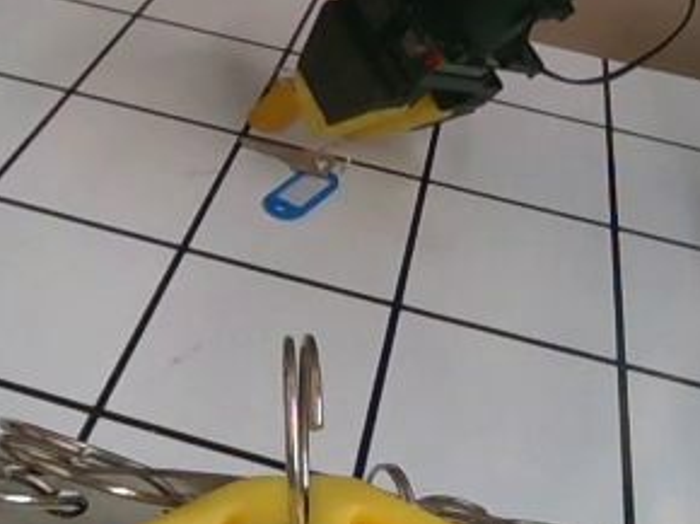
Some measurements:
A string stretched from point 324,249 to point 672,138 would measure 0.254 m.
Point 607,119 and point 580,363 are 0.217 m apart.
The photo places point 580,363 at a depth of 0.424 m.
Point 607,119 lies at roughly 0.588 m from the camera.
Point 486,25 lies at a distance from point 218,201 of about 0.153 m.
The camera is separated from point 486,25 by 0.412 m.
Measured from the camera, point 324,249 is 0.450 m away.
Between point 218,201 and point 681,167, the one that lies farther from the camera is point 681,167.
